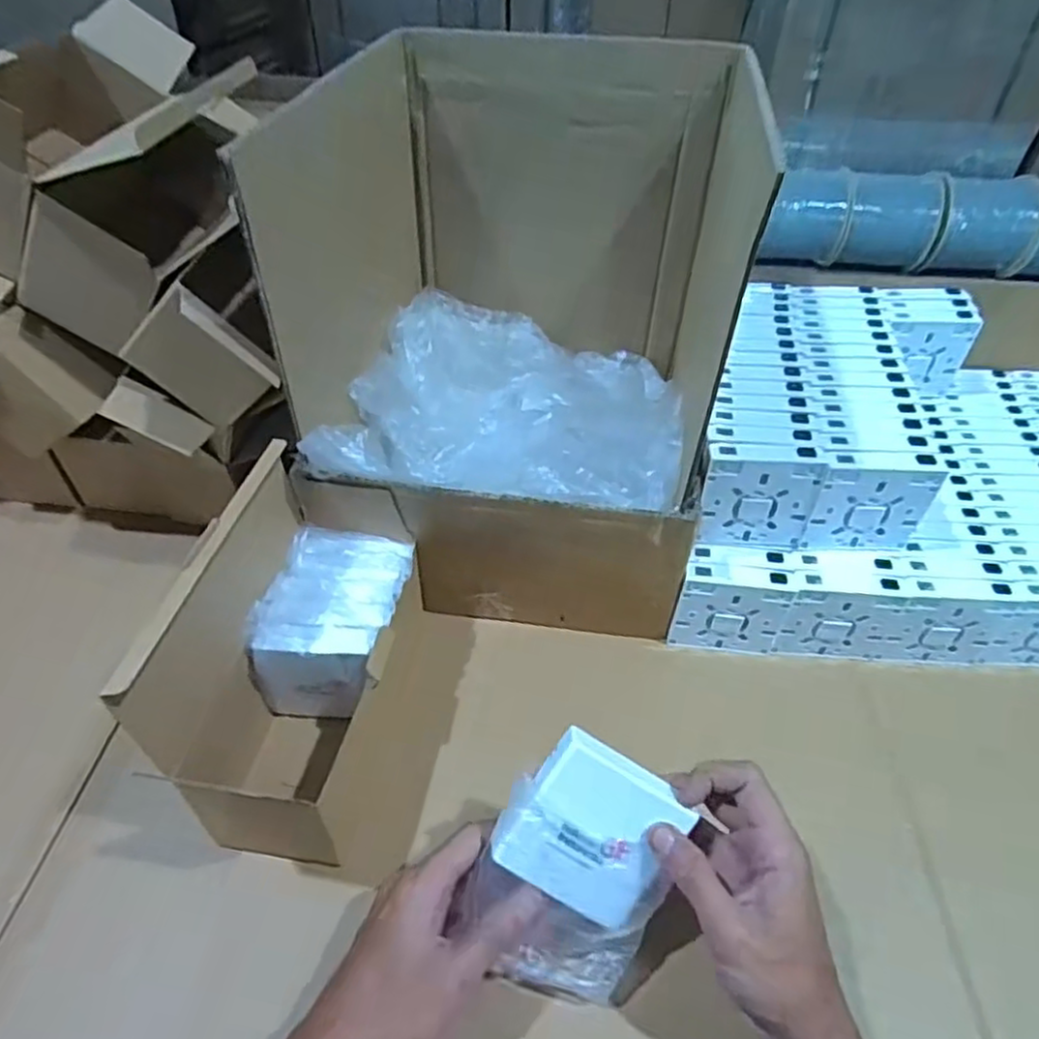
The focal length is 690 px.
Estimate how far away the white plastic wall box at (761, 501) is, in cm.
53.9
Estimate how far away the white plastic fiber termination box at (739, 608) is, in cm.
56.6
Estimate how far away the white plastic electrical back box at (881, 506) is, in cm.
53.7
